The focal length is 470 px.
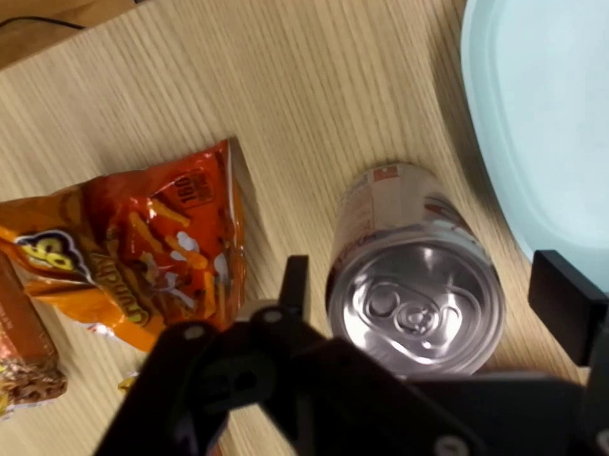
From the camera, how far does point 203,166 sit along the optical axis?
0.740 ft

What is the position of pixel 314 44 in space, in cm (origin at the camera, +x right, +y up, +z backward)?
(0.5, 8.7, -22.2)

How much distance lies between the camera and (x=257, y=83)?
0.755ft

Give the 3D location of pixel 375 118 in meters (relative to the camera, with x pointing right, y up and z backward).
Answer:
(0.036, 0.055, -0.229)

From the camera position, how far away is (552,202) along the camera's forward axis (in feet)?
0.749

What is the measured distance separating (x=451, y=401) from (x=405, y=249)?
47mm

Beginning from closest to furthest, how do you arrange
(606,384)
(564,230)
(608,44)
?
1. (606,384)
2. (608,44)
3. (564,230)

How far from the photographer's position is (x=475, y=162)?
0.755 ft

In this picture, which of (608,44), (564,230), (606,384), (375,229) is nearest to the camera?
(606,384)

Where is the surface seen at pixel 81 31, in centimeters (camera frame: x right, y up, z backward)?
(-10.7, 9.5, -23.3)

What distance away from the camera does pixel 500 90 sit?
0.216 metres

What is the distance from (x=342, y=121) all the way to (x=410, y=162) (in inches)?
1.60

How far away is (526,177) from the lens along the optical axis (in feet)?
0.742

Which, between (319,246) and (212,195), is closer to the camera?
(212,195)

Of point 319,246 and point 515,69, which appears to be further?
point 319,246

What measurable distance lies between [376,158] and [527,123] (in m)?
0.074

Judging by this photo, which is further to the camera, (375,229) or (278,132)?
(278,132)

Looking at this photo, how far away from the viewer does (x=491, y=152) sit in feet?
0.688

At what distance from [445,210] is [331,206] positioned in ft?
0.326

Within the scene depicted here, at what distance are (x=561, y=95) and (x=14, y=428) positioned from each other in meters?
0.377

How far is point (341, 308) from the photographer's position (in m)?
0.137

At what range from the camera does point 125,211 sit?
21.1 centimetres

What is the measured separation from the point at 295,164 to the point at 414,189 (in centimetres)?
8.6
